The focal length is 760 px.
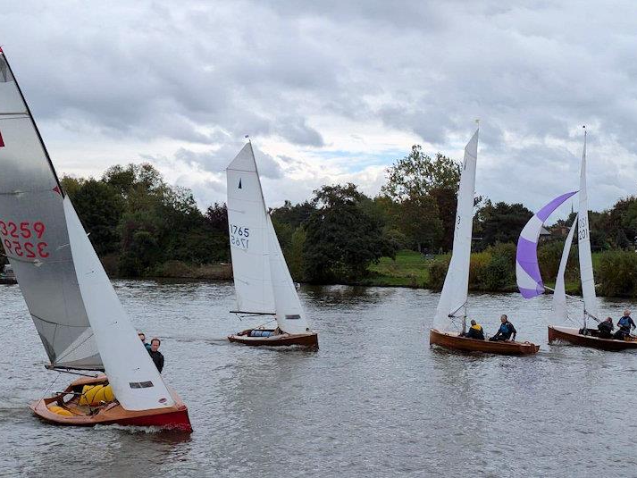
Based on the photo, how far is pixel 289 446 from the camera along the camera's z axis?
60.1 feet

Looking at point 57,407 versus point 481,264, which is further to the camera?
point 481,264

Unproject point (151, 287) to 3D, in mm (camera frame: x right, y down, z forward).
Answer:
(-15338, 4431, 69777)

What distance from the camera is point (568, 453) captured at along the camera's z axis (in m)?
18.1

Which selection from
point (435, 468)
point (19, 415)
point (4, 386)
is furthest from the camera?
point (4, 386)

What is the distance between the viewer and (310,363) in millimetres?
29376

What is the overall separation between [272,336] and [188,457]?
15.4 m

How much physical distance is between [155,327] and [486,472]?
26623mm

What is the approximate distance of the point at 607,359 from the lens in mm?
30901

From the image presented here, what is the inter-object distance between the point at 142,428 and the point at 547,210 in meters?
22.9

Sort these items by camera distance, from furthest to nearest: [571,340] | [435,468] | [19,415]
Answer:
[571,340]
[19,415]
[435,468]

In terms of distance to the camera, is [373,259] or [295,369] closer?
[295,369]

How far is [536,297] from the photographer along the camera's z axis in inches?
2350

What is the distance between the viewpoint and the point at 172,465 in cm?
1633

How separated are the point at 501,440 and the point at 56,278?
11.5 metres

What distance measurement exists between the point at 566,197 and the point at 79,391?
24012mm

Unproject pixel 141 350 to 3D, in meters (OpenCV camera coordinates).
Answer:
(-3.98, 2.52, 17.12)

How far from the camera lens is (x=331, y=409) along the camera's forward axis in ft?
72.4

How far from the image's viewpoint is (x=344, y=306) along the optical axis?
53.0 metres

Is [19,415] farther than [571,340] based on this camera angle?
No

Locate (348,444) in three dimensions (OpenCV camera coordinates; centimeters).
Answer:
(74, 501, 1851)

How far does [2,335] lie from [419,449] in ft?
83.7

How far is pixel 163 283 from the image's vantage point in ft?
246
